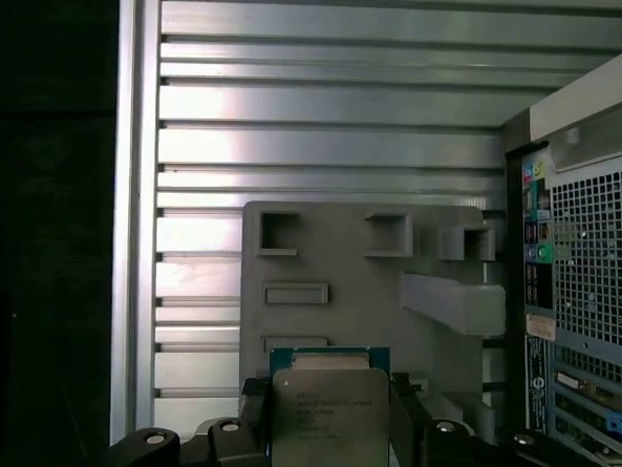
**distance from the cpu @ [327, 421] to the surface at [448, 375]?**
The distance from the cpu @ [327, 421] to the surface at [448, 375] is 26.0 centimeters.

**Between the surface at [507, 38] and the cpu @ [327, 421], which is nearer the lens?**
Out of the cpu @ [327, 421] and the surface at [507, 38], closest to the camera is the cpu @ [327, 421].

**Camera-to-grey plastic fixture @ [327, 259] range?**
Looking through the camera, the grey plastic fixture @ [327, 259] is about 37.0 centimeters away.

